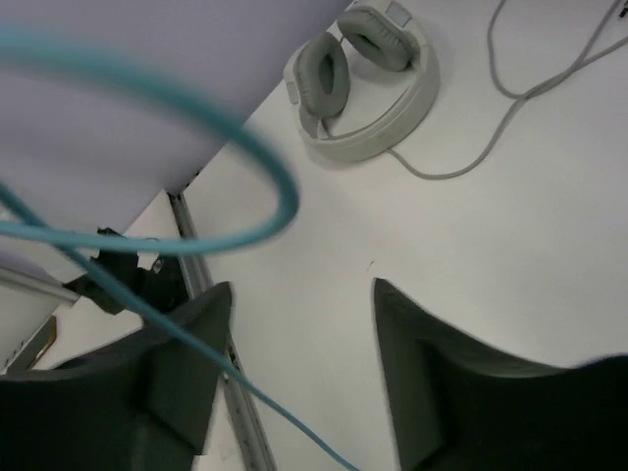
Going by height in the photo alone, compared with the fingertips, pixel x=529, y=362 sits lower.
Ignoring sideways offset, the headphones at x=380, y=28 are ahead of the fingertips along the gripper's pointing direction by 37.4 cm.
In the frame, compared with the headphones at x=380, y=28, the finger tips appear lower.
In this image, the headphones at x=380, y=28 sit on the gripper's right.
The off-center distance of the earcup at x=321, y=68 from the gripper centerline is 1.4 cm right.
